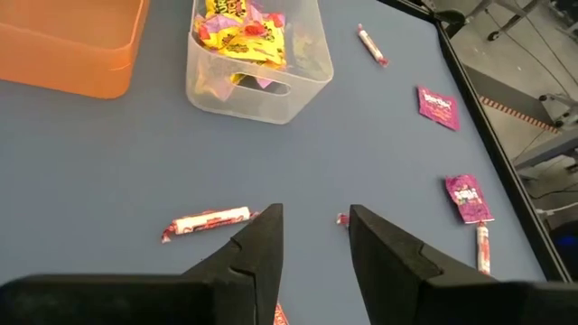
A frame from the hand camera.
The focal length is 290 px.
camera-nearest of the point at (225, 265) and the point at (47, 55): point at (225, 265)
the stick at (206, 221) z distance from camera (cm): 24.4
the point at (228, 263) depth from viewpoint (cm): 6.2
